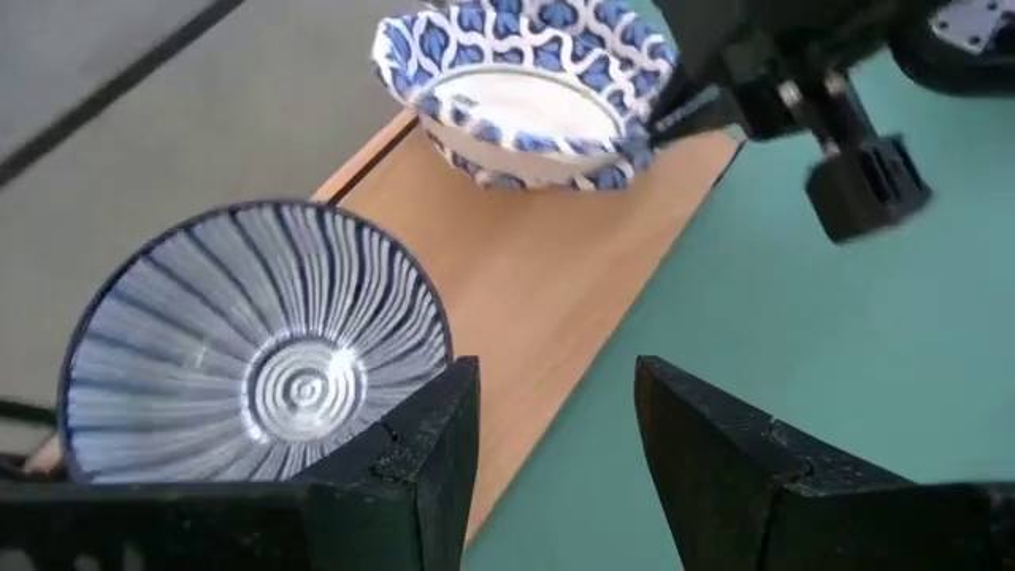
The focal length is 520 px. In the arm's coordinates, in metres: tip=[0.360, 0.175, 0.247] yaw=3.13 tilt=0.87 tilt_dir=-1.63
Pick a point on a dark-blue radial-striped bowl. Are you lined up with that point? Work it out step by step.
Dark-blue radial-striped bowl: pixel (262, 357)
Spot straight below the gripper: (511, 515)
Error right in the image ≈ -0.107 m
Error up in the image ≈ 0.042 m
Image right, in the arm's axes = (cos(yaw), sin(yaw)) = (cos(3.13), sin(3.13)) = (-1.000, 0.012)
Image up, in the arm's axes = (-sin(yaw), cos(yaw)) = (-0.012, -1.000)
Move = error right × image right + error up × image up = -0.107 × (-1.000, 0.012) + 0.042 × (-0.012, -1.000) = (0.106, -0.043) m
Goal = tip + move = (0.360, 0.175) + (0.106, -0.043) = (0.466, 0.132) m
Length of the move = √(0.106² + (-0.043)²) = 0.114 m
Lined up (within 0.02 m)? 0.114 ≥ 0.02, so no
